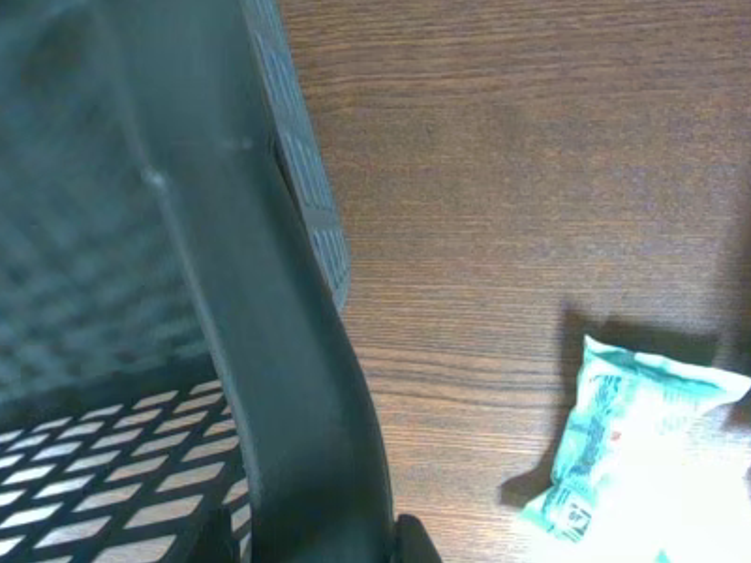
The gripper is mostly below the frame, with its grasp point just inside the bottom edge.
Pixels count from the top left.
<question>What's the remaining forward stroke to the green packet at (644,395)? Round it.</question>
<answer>19 cm</answer>
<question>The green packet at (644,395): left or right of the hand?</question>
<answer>right</answer>
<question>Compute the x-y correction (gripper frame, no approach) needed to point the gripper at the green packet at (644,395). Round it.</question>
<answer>16 cm to the right and 9 cm down</answer>
